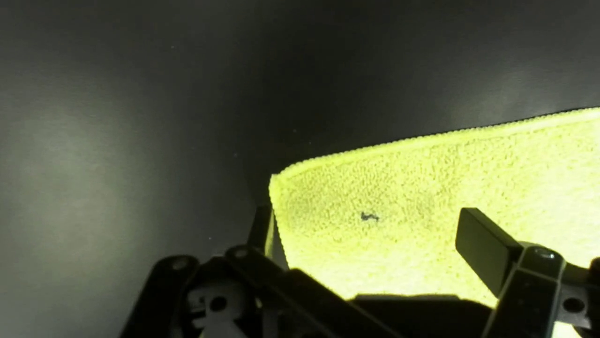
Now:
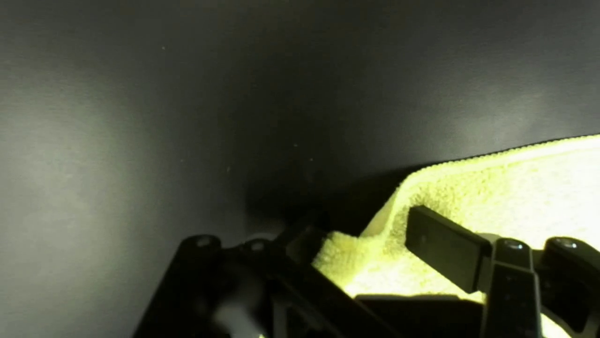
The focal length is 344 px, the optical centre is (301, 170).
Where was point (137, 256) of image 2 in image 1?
[158, 235]
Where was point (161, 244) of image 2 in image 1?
[179, 224]
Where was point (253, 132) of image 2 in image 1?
[255, 120]
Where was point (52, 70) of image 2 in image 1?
[77, 72]
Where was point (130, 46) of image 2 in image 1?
[143, 48]
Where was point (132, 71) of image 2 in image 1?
[146, 70]
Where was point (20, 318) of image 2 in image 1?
[59, 292]
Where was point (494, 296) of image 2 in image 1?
on the gripper
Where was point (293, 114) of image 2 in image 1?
[291, 102]
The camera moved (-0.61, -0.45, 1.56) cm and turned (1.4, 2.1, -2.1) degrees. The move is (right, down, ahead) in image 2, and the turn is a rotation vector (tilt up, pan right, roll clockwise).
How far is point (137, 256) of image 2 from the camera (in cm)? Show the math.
In image 1: (158, 235)
Lens distortion: small
Without the rotation = (158, 235) rotated by (-1.4, -2.1, 2.1) degrees = (140, 239)
Shift in y = 239 - 256 = -17 px
Pixels from centre = 239 - 170 = 69 px
Depth = (focal length · move down - pixels from centre · move ahead) / shift = (344 · (-0.45) - 69 · 1.56) / (-17) = (-154.8 - 107.64) / (-17) = -262.44 / (-17) = 15.4 cm
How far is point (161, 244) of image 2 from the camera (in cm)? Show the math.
In image 1: (179, 224)
Lens distortion: small
Without the rotation = (179, 224) rotated by (-1.4, -2.1, 2.1) degrees = (162, 229)
Shift in y = 229 - 244 = -15 px
Pixels from centre = 229 - 170 = 59 px
Depth = (focal length · move down - pixels from centre · move ahead) / shift = (344 · (-0.45) - 59 · 1.56) / (-15) = (-154.8 - 92.04) / (-15) = -246.84 / (-15) = 16.5 cm
